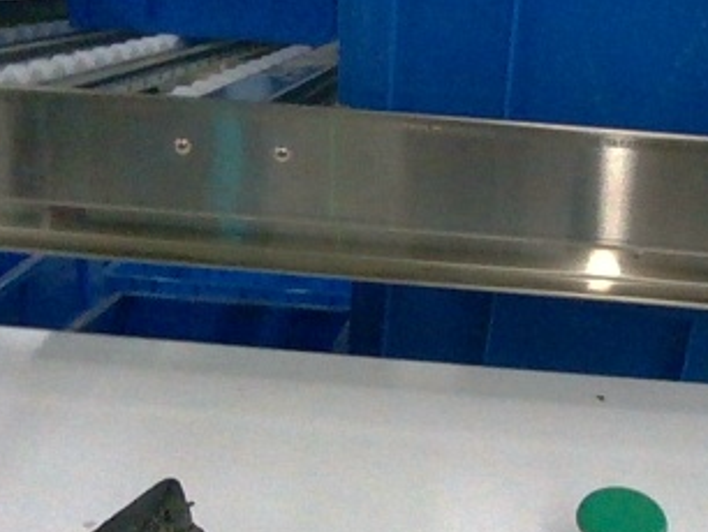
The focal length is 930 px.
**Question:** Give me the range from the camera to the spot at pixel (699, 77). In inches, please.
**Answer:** around 19.4 inches

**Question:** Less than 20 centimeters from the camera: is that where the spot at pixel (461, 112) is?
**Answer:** no

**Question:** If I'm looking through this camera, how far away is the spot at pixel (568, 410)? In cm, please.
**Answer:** around 55.5 centimeters

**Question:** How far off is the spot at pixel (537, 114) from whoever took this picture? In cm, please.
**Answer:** around 51.6 centimeters

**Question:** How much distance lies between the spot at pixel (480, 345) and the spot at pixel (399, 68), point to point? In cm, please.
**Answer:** around 39.7 centimeters

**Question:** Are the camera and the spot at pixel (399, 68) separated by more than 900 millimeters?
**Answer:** no

